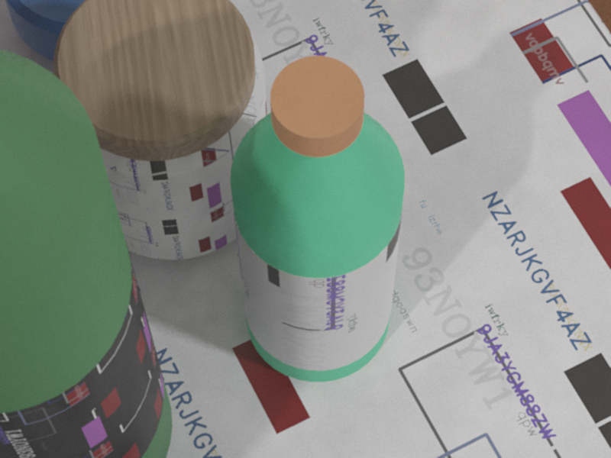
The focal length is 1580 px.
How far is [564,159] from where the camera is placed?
703 mm

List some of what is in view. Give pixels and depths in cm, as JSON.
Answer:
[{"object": "bottle", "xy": [318, 224], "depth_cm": 53.1}]

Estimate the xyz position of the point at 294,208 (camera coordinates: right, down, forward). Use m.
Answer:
(-0.004, -0.007, 0.529)

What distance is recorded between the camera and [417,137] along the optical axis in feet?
2.325

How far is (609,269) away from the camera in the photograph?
0.682 metres

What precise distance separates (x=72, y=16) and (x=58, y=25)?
0.280 feet

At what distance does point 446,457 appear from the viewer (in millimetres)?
648

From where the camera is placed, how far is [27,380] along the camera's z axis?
476 mm

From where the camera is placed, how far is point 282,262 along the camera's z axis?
55.2 centimetres

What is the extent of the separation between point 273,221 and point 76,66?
117mm

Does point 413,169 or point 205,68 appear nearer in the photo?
point 205,68

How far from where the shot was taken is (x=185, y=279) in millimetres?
681

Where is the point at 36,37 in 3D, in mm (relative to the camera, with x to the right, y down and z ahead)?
(-121, -86, 708)

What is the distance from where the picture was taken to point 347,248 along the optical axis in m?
0.541

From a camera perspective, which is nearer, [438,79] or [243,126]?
[243,126]

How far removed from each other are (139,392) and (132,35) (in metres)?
0.141

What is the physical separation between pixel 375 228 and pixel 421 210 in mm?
155

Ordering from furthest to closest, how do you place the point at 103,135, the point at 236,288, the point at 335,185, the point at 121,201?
the point at 236,288 → the point at 121,201 → the point at 103,135 → the point at 335,185
